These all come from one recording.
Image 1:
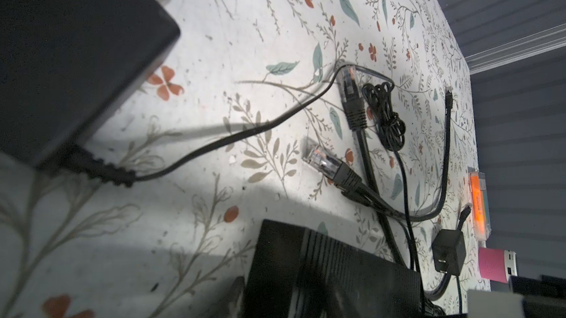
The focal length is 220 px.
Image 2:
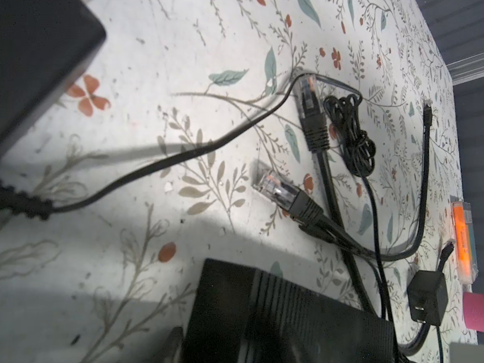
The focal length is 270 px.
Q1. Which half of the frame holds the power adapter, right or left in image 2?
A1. right

